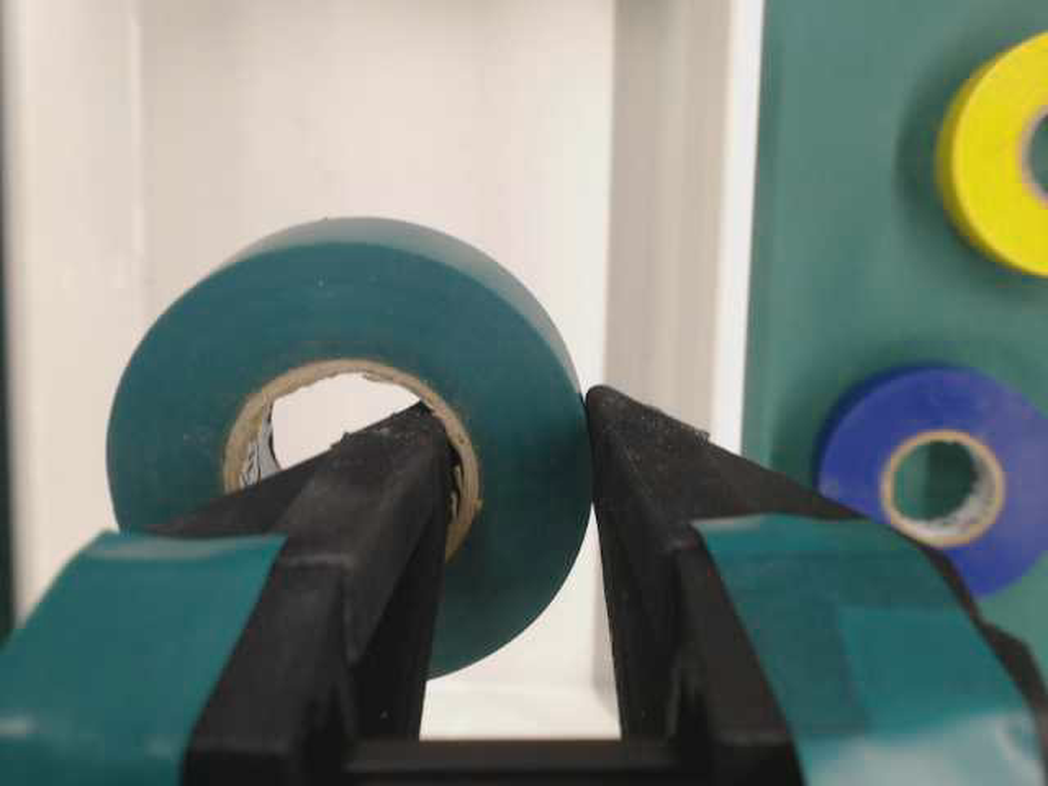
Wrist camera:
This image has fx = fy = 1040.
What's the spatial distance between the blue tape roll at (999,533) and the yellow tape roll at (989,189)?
107 millimetres.
